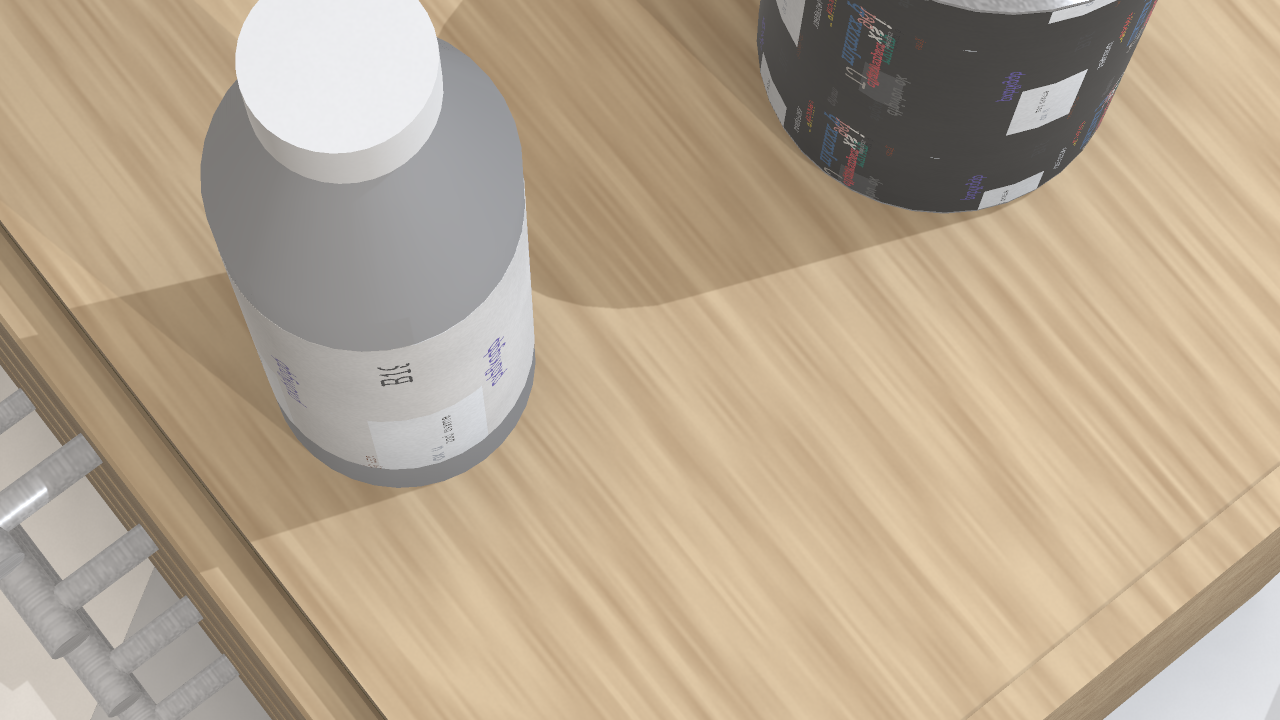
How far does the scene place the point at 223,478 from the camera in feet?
1.89

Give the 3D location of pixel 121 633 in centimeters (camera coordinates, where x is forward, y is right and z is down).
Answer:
(91.6, -16.2, 8.6)

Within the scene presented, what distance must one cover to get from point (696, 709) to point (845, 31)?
13.5 centimetres

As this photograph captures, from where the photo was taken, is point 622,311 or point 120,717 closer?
point 622,311

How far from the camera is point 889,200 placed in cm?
58.6

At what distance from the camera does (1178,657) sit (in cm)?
91.7

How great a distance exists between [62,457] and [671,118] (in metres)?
0.15

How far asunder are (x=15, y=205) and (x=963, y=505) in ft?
0.65

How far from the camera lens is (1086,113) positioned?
0.56m

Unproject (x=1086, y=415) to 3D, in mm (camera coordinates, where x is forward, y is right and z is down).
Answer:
(581, 89, 11)

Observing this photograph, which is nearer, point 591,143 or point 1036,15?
point 1036,15

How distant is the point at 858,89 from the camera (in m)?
0.54

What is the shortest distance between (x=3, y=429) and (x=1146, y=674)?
34.7 cm

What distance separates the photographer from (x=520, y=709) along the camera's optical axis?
0.56 metres

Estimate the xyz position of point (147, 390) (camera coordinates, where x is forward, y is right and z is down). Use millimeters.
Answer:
(580, -98, 6)

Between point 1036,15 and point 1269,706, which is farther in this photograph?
point 1269,706

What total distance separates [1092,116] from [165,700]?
0.40 meters

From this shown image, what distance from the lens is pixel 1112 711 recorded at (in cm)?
91.0

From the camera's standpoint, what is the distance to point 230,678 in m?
0.86

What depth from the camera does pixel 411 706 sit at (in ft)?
1.85

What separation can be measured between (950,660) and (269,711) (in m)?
0.33

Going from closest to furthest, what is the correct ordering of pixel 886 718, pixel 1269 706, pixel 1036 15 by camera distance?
pixel 1036 15 → pixel 886 718 → pixel 1269 706

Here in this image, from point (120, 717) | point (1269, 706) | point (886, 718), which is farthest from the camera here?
point (1269, 706)
